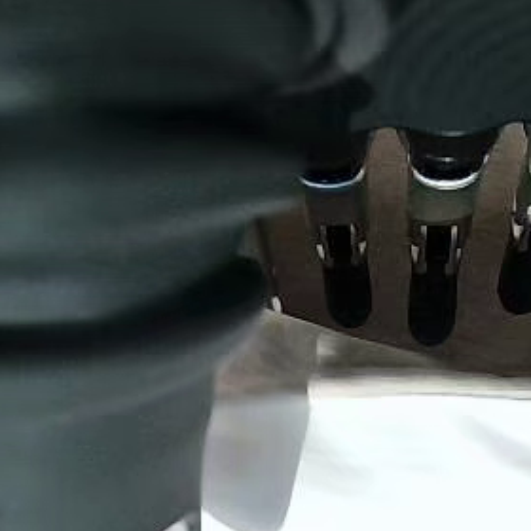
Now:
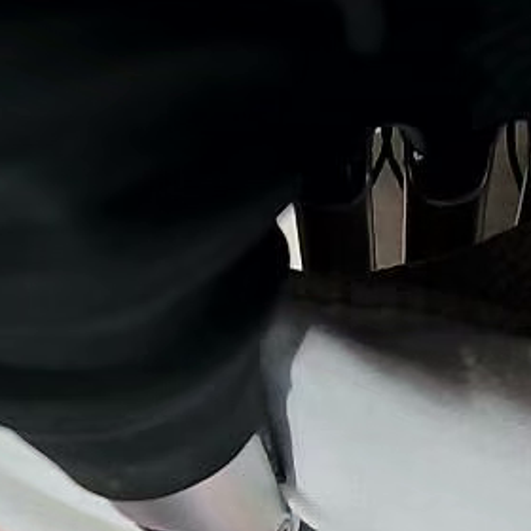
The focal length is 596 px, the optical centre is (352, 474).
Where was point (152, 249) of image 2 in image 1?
on the gripper
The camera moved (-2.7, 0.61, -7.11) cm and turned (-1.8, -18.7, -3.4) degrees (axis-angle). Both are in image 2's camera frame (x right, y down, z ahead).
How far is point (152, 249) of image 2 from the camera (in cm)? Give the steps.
Match in image 1: it moves with the camera, so can't triangulate
Depth ≈ 5.7 cm
